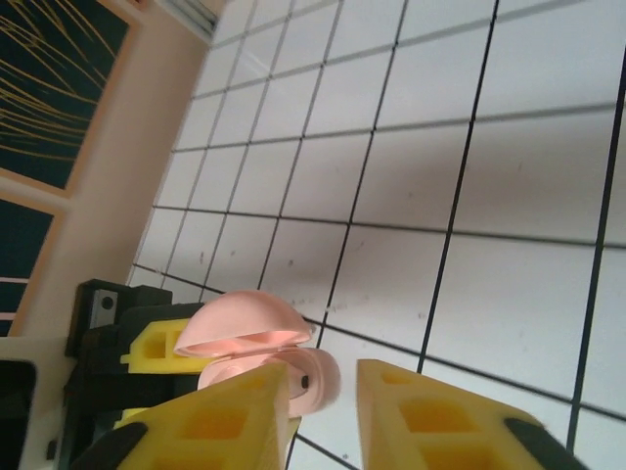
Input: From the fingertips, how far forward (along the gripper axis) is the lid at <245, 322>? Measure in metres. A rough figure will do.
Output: ~0.02 metres
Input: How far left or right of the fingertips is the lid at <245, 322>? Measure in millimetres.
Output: left 22 millimetres
